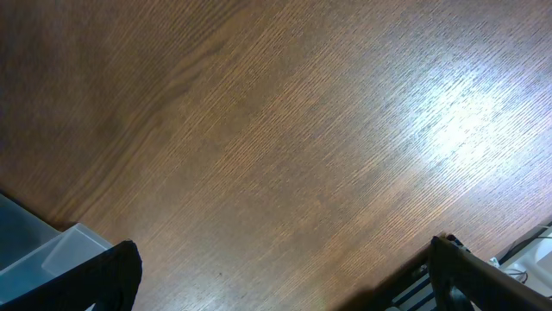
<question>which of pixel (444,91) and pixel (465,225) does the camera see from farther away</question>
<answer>Pixel (465,225).</answer>
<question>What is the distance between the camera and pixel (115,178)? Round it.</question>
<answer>30 centimeters.</answer>
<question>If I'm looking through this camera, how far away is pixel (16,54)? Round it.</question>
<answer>26 centimeters.</answer>
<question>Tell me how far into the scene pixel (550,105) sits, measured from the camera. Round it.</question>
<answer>27 centimeters.</answer>
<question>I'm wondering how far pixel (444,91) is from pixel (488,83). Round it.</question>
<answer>4 centimeters.</answer>
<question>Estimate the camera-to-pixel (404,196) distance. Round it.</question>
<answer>30 centimeters.</answer>
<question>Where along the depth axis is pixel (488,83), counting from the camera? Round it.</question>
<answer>26 centimeters.</answer>
